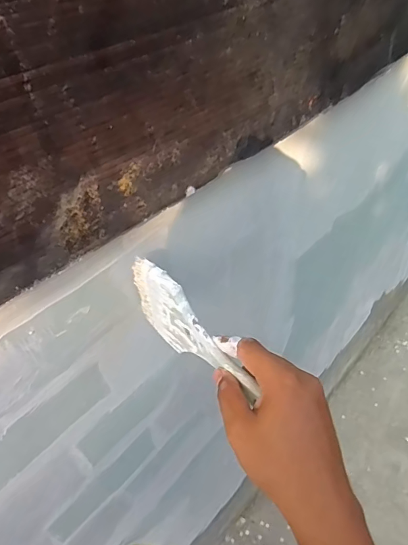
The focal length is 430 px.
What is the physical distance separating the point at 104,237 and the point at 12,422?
20.5 cm

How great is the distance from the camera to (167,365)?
0.58m

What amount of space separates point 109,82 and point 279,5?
0.19m

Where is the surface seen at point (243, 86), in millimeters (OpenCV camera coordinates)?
(36, -171, 391)

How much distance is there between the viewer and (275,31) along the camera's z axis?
1.286 feet

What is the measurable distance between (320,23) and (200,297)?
0.34 metres

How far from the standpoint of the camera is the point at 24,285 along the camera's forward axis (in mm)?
315

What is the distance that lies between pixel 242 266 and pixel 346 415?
1217 millimetres

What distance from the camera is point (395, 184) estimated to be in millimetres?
1047

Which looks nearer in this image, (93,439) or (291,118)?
(291,118)

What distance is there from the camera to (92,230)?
33.7 centimetres

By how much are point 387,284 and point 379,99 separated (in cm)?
91.2

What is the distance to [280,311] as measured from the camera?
2.673 ft

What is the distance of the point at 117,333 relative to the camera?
46.1 centimetres

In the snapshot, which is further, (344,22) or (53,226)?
(344,22)

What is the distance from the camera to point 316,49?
1.494 ft

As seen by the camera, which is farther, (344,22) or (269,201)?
(269,201)

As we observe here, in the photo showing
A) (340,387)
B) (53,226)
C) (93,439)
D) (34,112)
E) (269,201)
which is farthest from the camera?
(340,387)

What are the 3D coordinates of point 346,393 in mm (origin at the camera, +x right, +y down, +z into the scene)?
(552, 466, 1649)

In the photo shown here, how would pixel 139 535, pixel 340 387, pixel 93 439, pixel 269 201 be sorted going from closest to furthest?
pixel 93 439, pixel 269 201, pixel 139 535, pixel 340 387

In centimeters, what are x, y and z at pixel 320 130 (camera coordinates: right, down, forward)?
(17.1, -20.8, 62.7)

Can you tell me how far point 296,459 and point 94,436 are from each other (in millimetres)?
310

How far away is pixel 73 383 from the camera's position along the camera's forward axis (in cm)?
44.6
